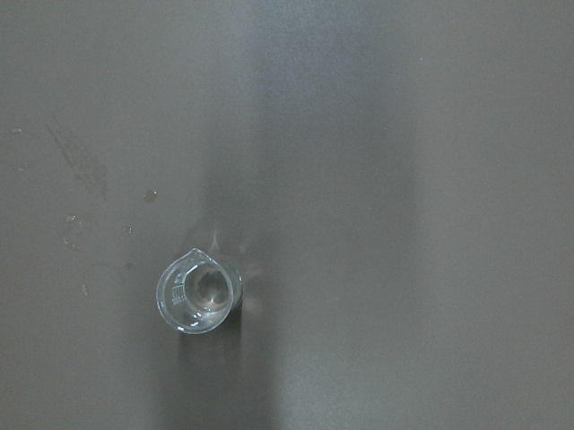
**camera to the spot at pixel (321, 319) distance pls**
323 millimeters

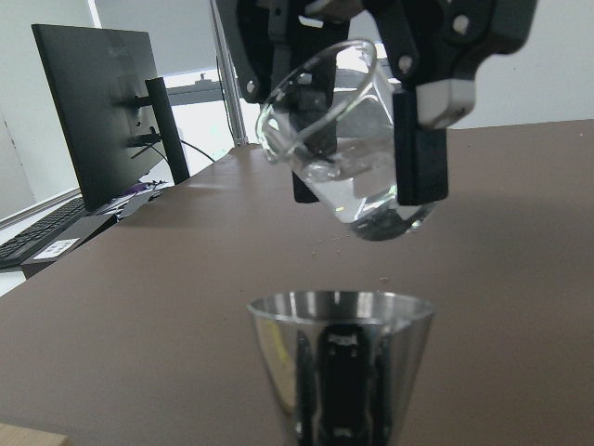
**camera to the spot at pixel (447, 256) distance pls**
512 millimeters

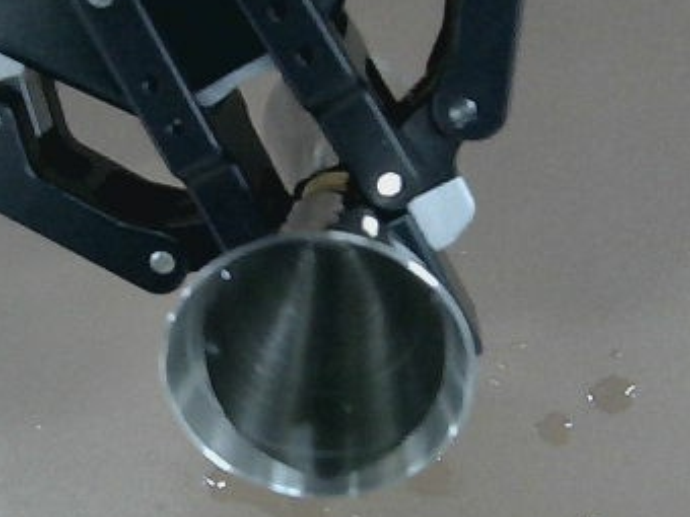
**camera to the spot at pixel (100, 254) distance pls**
194 millimeters

